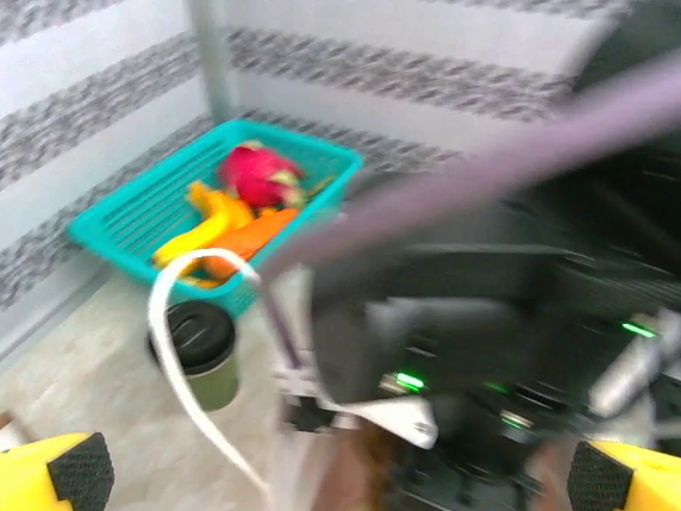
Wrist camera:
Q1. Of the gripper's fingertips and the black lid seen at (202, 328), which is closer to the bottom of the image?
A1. The gripper's fingertips are nearer the bottom of the image than the black lid seen at (202, 328).

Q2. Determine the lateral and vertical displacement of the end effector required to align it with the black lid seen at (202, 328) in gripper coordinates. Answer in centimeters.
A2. It's 13.3 cm left and 16.1 cm down.

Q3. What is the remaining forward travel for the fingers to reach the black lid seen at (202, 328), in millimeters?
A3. That'd be 323 mm.

